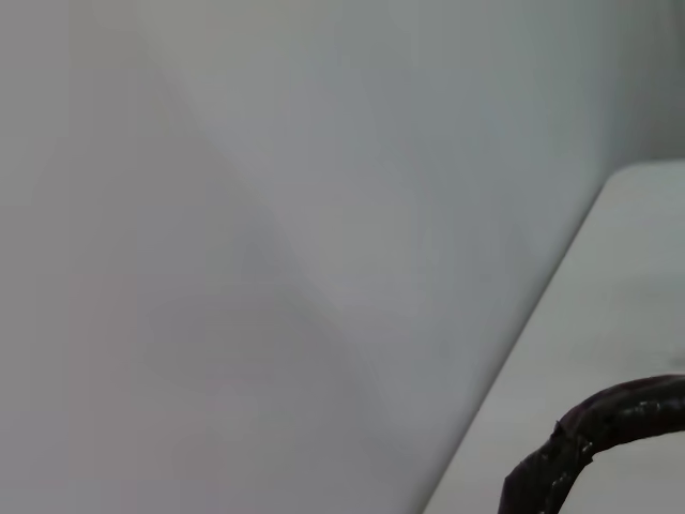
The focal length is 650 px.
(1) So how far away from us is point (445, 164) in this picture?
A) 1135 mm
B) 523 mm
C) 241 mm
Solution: B
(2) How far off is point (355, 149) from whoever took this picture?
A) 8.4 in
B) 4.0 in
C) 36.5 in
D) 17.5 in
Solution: D
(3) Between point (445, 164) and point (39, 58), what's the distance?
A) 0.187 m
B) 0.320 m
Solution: B
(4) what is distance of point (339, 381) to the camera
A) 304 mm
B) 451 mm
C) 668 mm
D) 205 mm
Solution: B
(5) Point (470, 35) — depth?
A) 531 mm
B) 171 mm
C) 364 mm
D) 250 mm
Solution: A
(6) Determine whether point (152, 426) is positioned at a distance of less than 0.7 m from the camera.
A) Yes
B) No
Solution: A
